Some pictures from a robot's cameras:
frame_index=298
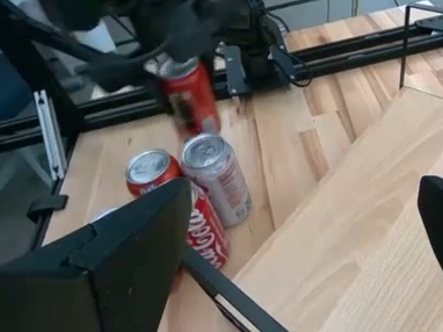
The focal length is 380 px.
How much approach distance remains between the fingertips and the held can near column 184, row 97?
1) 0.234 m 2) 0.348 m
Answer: 2
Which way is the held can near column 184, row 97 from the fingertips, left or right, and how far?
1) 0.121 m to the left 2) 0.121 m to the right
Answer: 1
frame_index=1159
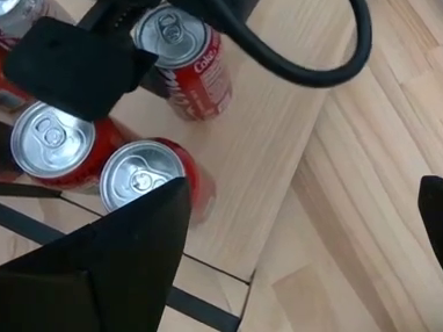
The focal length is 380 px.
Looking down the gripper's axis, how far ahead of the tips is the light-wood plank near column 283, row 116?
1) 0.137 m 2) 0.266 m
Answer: 2
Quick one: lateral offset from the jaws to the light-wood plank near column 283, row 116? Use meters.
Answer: 0.003 m to the left
